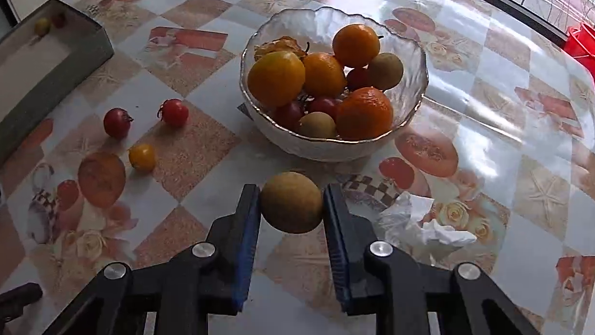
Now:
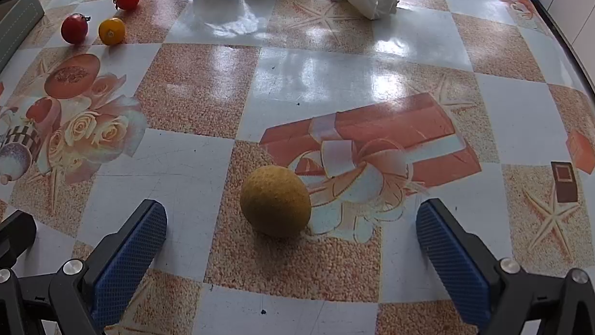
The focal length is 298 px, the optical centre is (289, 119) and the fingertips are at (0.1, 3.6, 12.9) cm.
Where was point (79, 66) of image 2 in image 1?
[109, 173]
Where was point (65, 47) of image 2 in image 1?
[104, 136]
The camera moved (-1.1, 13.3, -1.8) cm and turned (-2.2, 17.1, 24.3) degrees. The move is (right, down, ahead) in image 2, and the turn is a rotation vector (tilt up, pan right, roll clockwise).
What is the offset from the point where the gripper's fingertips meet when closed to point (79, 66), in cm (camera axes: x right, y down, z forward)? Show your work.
Same point in image 1: (109, 173)
Lens distortion: too large to triangulate
Depth ≈ 16.6 cm
Right of the camera ≈ -14.5 cm
Down from the camera ≈ -3.6 cm
From the fingertips = (right, down, depth) - fingertips = (-14.5, -3.6, 16.6) - (0.1, 3.6, 12.9) = (-14.6, -7.2, 3.7) cm
Between the fingers? no
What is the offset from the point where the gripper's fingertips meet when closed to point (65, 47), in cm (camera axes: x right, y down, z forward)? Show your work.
Same point in image 1: (104, 136)
Lens distortion: too large to triangulate
Depth ≈ 18.1 cm
Right of the camera ≈ -17.7 cm
Down from the camera ≈ -5.7 cm
From the fingertips = (right, down, depth) - fingertips = (-17.7, -5.7, 18.1) - (0.1, 3.6, 12.9) = (-17.8, -9.3, 5.2) cm
Between the fingers? no
